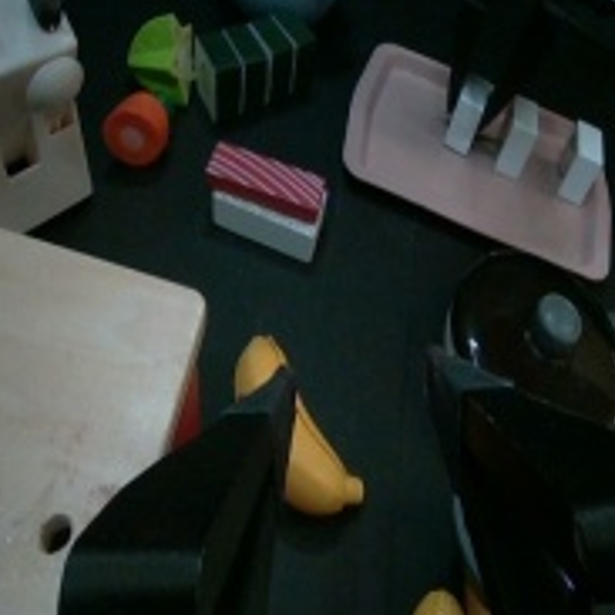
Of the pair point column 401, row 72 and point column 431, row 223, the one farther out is point column 401, row 72.
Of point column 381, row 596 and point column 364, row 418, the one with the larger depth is point column 364, row 418.
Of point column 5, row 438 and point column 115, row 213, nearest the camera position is point column 5, row 438.
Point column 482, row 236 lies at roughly 0.45m from the camera.
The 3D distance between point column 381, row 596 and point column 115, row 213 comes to 0.28m.
